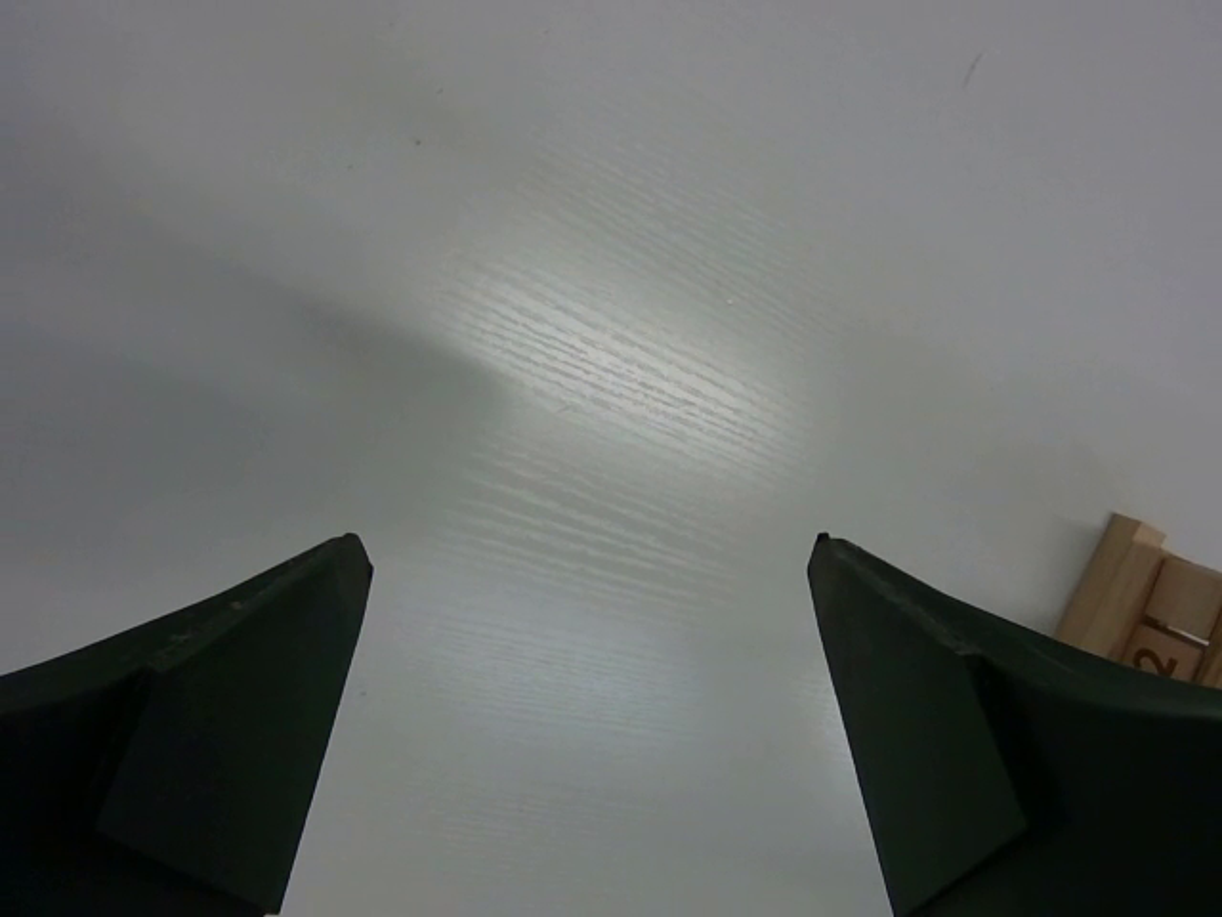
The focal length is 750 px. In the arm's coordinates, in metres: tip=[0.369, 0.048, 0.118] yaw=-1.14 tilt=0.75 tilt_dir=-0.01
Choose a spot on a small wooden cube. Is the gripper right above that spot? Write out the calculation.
Small wooden cube: pixel (1159, 654)
Spot straight below the gripper: (473, 452)
Gap right in the image ≈ 0.318 m
Gap up in the image ≈ -0.118 m
Image right, in the arm's axes = (cos(yaw), sin(yaw)) = (cos(-1.14), sin(-1.14)) = (0.418, -0.909)
Image up, in the arm's axes = (-sin(yaw), cos(yaw)) = (0.909, 0.418)
Move = gap right × image right + gap up × image up = 0.318 × (0.418, -0.909) + (-0.118) × (0.909, 0.418) = (0.026, -0.338) m
Target = tip + move = (0.369, 0.048) + (0.026, -0.338) = (0.395, -0.290) m
Length of the move = √(0.026² + (-0.338)²) = 0.339 m
Lined up (within 0.02 m)? 0.339 ≥ 0.02, so no
